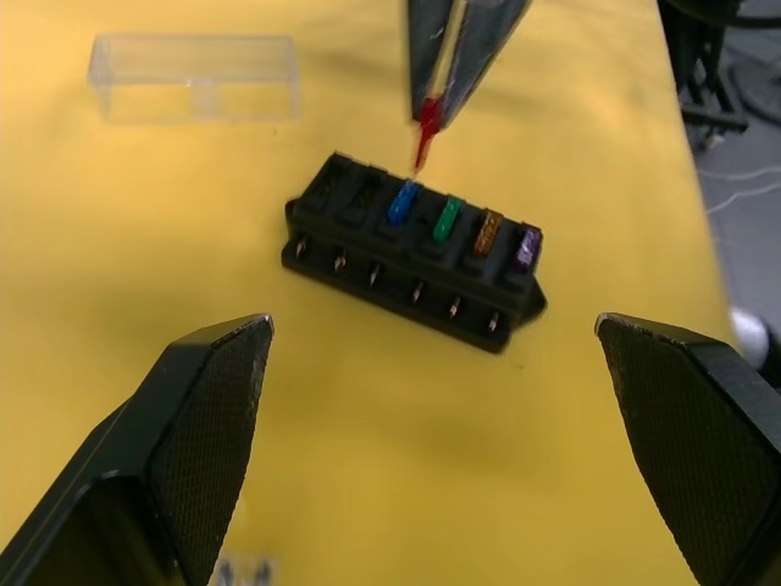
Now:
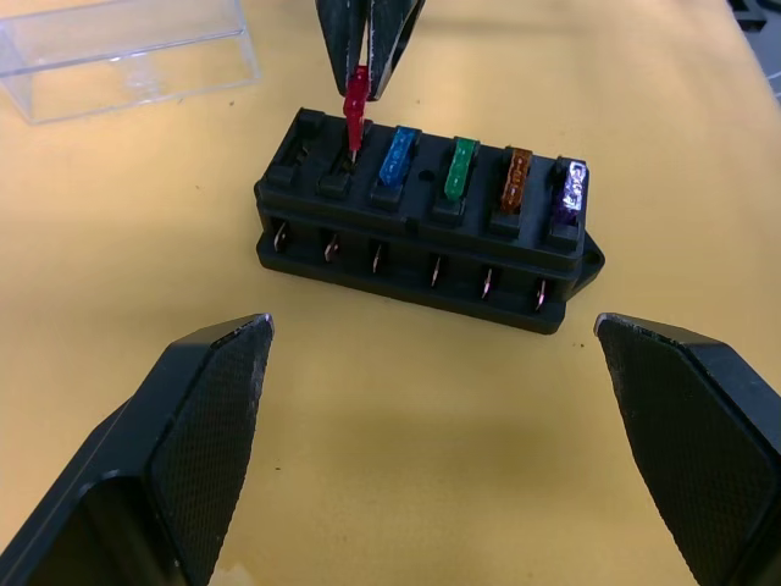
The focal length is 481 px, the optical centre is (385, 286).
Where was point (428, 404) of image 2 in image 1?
[397, 392]
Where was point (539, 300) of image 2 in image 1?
[492, 327]
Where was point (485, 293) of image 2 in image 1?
[452, 315]
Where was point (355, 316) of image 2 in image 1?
[351, 318]
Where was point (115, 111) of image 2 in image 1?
[178, 124]
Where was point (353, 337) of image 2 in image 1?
[347, 333]
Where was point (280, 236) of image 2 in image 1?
[302, 246]
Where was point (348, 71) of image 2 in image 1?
moved
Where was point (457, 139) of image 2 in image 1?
[449, 196]
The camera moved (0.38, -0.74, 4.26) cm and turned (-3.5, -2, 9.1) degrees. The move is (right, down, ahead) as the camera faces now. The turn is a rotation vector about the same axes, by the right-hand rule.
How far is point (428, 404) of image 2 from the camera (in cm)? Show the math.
Same point in image 1: (397, 392)
Lens distortion: small
Corrected for the turn = (397, 392) rotated by (3.5, 2, -9.1) degrees = (428, 357)
Parallax in y = 357 - 404 = -47 px
Pixels from centre = 357 - 286 = 71 px
Depth = (focal length · move down - pixels from centre · move ahead) / parallax = (481 · (-0.74) - 71 · 4.26) / (-47) = (-355.94 - 302.46) / (-47) = -658.4 / (-47) = 14.0 cm
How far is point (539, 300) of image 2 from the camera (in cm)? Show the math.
Same point in image 1: (492, 327)
Lens distortion: small
Corrected for the turn = (492, 327) rotated by (3.5, 2, -9.1) degrees = (512, 279)
Parallax in x = 512 - 539 = -27 px
Pixels from centre = 512 - 385 = 127 px
Depth = (focal length · move right - pixels from centre · move ahead) / parallax = (481 · 0.38 - 127 · 4.26) / (-27) = (182.78 - 541.02) / (-27) = -358.24 / (-27) = 13.3 cm
